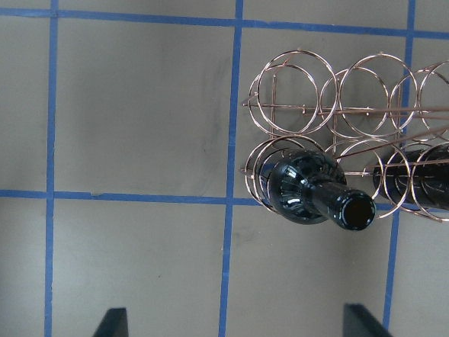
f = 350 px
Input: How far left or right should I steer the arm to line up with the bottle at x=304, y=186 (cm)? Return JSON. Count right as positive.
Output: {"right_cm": 7.1}
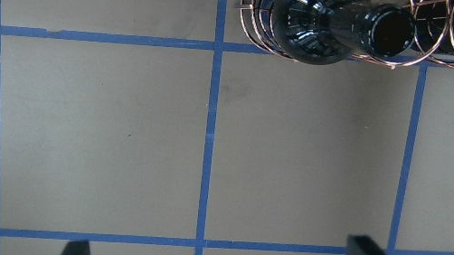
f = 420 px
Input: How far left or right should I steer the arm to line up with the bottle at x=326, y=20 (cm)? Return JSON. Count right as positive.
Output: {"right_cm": 8.0}
